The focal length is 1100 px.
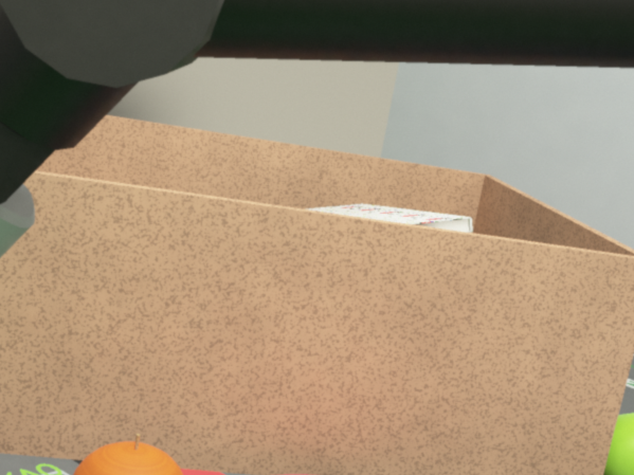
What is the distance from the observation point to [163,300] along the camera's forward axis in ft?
2.743

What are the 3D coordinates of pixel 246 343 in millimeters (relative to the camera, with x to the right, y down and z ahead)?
(-55, 83, 857)

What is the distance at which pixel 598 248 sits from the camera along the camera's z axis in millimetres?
991

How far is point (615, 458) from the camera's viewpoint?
37.34 inches

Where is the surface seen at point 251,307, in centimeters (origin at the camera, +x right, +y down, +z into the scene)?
(-5.1, 5.4, 85.1)

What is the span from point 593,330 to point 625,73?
714 millimetres

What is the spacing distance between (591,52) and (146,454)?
406mm

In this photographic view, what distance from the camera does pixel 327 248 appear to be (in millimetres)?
852

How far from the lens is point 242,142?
121.5 centimetres

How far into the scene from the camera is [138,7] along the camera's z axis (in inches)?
15.52

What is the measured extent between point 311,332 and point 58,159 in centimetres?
44.6

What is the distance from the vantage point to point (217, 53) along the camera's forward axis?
0.436 meters

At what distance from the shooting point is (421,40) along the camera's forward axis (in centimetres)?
43.6

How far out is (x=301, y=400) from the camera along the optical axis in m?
0.878

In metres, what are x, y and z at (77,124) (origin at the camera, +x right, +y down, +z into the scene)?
(-0.097, -0.046, 0.443)
